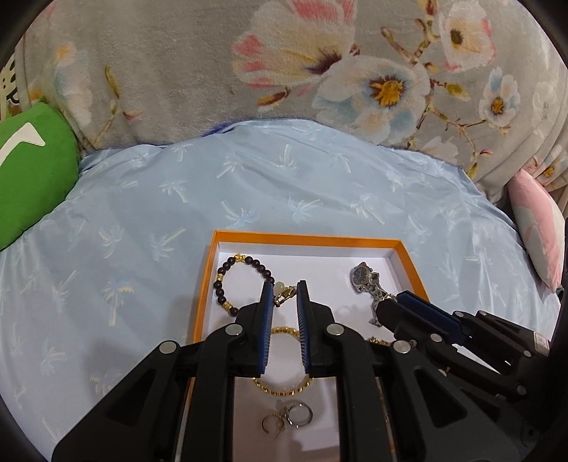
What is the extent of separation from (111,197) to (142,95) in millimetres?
181

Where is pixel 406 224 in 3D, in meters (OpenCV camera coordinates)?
(0.177, -0.009, 0.281)

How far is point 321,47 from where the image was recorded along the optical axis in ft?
0.774

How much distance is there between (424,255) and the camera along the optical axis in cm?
25.3

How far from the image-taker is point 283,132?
1.091ft

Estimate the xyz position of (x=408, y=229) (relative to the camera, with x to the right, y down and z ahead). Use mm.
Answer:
(178, -3, 278)

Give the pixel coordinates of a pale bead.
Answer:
(278,288)

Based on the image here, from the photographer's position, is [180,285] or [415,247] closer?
[180,285]

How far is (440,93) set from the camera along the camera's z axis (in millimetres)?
271

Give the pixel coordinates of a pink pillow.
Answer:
[536,220]

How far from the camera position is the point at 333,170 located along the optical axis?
310mm

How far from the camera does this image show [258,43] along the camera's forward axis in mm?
228

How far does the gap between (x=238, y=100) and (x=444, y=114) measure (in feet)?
1.325

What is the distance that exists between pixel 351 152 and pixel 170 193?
28.2 centimetres

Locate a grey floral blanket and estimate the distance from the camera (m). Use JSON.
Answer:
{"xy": [284, 71], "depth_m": 0.272}

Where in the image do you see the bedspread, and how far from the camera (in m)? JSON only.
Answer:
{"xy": [142, 213], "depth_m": 0.231}

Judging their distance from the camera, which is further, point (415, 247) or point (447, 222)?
point (447, 222)

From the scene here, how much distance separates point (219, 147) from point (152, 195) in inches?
5.29

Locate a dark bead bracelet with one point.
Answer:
[234,281]

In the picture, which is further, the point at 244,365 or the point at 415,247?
the point at 415,247

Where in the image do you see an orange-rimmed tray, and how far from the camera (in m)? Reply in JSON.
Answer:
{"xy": [309, 239], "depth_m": 0.218}

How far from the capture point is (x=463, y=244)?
270mm

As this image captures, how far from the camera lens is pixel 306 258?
0.756ft
